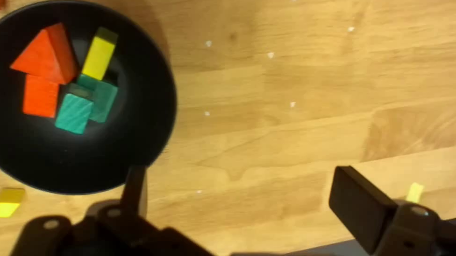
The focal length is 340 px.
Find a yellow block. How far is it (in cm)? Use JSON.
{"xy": [100, 57], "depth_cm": 29.9}
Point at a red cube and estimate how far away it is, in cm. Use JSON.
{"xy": [40, 97], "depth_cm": 29.8}
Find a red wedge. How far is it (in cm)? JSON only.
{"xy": [42, 57], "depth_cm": 27.7}
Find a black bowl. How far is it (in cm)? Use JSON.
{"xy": [133, 134], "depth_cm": 35.2}
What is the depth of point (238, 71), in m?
0.372
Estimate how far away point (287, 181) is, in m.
0.462
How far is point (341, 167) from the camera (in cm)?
15.0
